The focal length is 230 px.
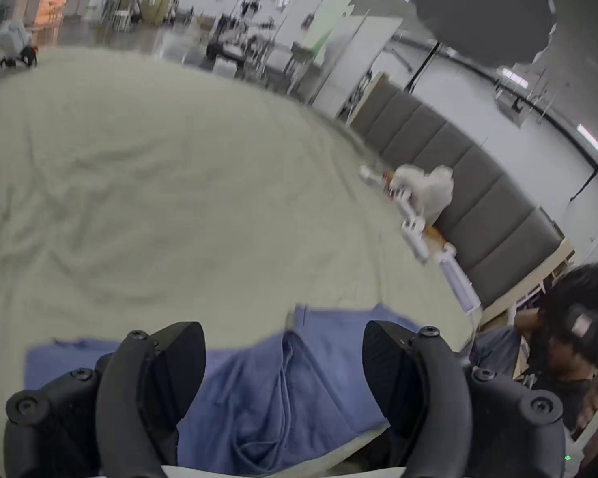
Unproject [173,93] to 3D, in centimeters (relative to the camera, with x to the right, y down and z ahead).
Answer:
(-31.7, -36.7, 44.3)

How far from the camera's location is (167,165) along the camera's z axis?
28.5 centimetres

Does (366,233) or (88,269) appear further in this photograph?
(366,233)

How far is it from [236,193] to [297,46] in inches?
150.62

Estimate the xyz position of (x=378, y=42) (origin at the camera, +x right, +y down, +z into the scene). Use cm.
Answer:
(100.3, -230.9, 196.5)

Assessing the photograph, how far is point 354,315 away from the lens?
0.966 feet

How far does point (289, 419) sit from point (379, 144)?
1.109 metres

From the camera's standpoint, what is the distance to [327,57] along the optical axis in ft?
9.653

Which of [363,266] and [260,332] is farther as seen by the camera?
[363,266]

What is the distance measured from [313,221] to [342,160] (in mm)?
381

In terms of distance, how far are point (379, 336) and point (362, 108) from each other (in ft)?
4.187

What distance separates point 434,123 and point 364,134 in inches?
15.38

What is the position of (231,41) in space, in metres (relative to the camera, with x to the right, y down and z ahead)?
(-1.095, -3.302, 2.782)

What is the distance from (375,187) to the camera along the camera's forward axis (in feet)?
2.308

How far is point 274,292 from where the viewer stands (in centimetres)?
25.9

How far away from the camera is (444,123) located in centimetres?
73.5

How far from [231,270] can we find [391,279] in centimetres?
29.8

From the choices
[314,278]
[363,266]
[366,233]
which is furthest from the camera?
[366,233]

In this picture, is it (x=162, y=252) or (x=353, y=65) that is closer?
(x=162, y=252)

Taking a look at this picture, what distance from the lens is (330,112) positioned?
2714 mm

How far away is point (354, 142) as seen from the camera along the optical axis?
0.926m

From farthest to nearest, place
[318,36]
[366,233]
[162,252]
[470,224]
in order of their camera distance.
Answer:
[318,36] → [470,224] → [366,233] → [162,252]

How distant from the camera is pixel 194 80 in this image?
57.4 cm
